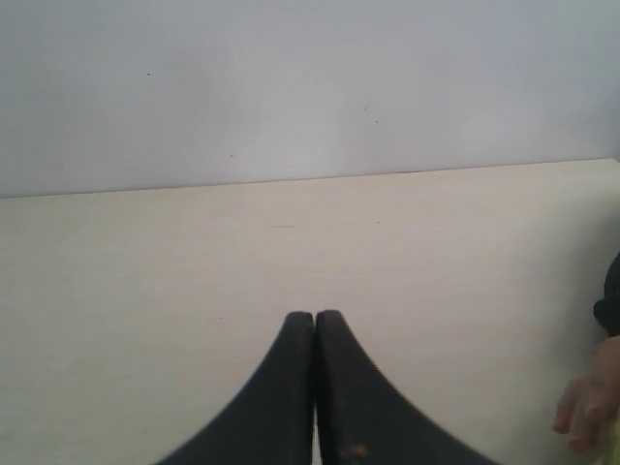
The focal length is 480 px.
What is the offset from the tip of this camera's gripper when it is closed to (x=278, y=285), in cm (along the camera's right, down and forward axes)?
(-3.3, 4.0, 37.1)

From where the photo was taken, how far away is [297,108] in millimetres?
663

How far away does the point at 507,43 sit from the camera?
2.043 ft

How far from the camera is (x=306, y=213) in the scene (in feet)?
2.04

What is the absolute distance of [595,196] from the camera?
0.62 m

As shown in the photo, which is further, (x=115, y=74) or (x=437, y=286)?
(x=115, y=74)

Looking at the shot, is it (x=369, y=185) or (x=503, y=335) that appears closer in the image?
(x=503, y=335)

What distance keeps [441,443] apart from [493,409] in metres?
0.33

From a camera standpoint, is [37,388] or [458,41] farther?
[458,41]

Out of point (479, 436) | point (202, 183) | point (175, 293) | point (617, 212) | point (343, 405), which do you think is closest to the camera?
point (343, 405)

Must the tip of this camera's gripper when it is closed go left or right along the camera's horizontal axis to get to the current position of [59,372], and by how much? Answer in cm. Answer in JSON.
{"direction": "left", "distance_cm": 21.0}

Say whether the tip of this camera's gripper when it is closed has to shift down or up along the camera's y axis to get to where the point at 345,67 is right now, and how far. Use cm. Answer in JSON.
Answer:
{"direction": "up", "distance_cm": 22.8}

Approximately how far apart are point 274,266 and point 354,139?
25.7 cm

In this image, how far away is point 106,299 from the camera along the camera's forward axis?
0.49 meters

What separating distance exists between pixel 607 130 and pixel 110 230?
2.289ft

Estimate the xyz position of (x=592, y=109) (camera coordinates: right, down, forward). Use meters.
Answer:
(0.394, -0.144, 0.670)

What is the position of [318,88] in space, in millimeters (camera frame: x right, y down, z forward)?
(13, -170, 649)

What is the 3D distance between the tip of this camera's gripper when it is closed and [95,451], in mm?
295

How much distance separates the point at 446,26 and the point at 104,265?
19.96 inches

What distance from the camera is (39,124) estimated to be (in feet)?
2.22

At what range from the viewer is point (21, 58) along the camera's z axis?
24.76 inches

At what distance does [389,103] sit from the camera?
661 millimetres

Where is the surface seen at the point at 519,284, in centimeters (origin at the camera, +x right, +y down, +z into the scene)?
(20.7, 6.9, 47.1)

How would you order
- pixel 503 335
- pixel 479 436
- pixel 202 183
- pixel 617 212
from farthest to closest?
pixel 202 183 > pixel 617 212 > pixel 503 335 > pixel 479 436

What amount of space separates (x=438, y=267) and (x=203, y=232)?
0.941ft

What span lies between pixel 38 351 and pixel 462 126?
1.897 ft

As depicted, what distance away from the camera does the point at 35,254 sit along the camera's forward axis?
575 millimetres
